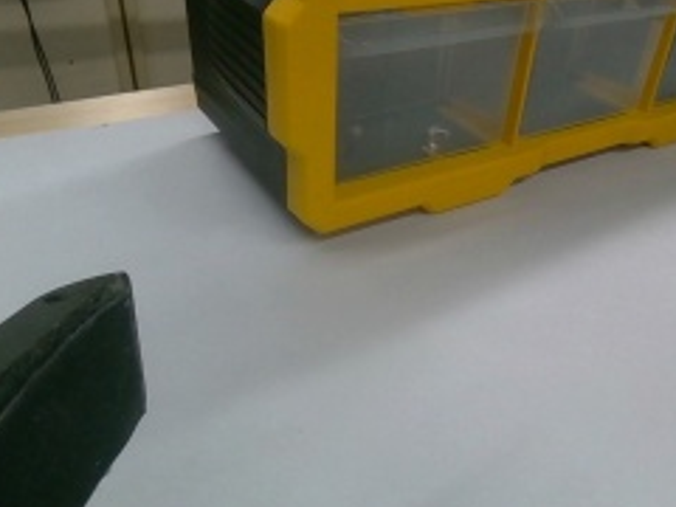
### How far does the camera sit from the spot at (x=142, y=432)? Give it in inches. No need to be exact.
Looks like 8 in.

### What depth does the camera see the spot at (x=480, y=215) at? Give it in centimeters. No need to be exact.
The camera is 32 cm from the spot at (x=480, y=215).

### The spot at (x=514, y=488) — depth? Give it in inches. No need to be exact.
8 in, roughly.

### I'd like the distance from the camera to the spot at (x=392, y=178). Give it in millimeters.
304 mm, roughly.

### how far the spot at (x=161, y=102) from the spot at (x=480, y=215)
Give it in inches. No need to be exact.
That's roughly 11 in.

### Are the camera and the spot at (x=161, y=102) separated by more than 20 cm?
yes

